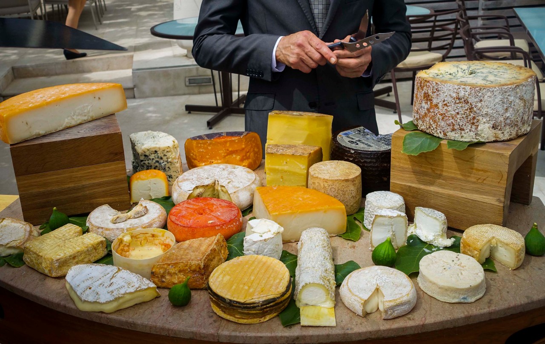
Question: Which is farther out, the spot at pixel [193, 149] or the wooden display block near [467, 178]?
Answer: That would be the spot at pixel [193, 149].

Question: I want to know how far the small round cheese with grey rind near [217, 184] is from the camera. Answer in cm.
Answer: 182.9 cm from the camera.

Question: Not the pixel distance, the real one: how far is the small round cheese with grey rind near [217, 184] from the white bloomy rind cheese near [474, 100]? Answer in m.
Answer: About 0.625 m apart.

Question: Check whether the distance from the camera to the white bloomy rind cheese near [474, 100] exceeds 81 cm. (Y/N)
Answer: Y

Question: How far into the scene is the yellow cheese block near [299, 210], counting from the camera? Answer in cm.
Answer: About 167.2 cm from the camera.

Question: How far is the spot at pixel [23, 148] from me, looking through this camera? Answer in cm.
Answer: 172.8 cm, roughly.

